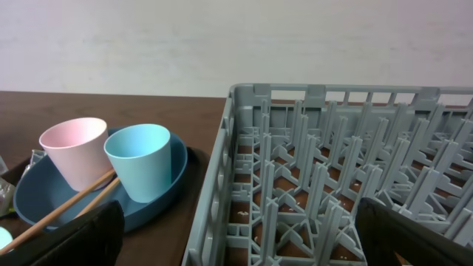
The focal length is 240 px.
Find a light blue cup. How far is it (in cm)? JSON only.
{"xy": [137, 147], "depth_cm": 31.6}
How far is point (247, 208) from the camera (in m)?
0.307
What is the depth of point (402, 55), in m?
0.529
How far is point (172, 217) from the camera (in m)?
0.296
